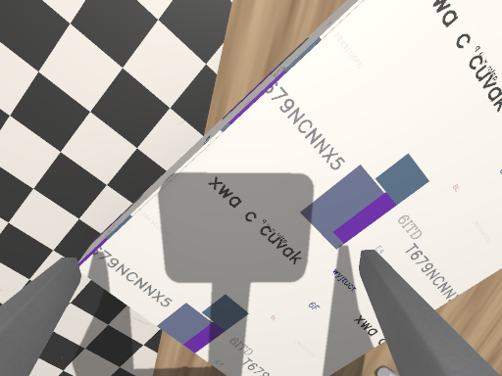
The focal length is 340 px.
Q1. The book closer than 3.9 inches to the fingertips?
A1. Yep

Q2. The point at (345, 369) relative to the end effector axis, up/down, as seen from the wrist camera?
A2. Down 4.1 inches

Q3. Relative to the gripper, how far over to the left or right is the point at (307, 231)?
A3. Right 1.2 inches

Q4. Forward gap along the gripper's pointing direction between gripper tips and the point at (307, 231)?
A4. About 0.9 inches

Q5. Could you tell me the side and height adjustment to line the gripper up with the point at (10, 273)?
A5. Left 4.0 inches, down 1.4 inches

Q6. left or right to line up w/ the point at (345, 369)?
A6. Right

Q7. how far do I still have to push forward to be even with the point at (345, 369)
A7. About 1.6 inches

